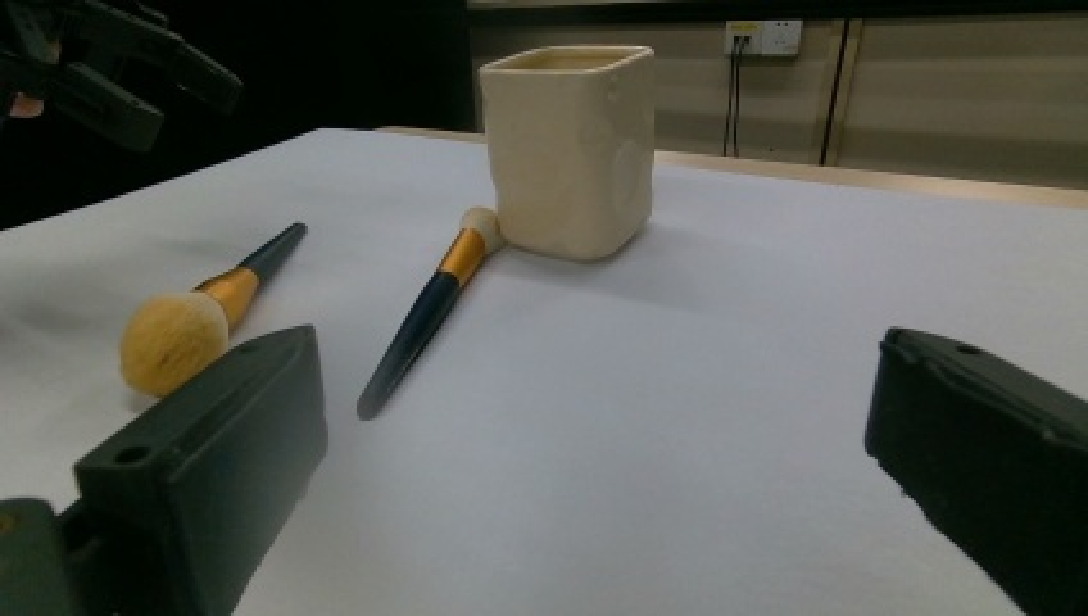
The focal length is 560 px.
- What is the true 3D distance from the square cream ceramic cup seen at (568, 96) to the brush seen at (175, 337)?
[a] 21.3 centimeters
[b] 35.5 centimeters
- a
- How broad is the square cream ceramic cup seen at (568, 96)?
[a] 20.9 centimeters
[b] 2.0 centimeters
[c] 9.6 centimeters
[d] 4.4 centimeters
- c
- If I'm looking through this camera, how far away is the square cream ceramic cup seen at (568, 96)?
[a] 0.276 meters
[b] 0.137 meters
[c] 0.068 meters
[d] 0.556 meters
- a
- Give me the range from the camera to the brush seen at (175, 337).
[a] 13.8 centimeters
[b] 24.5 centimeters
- b
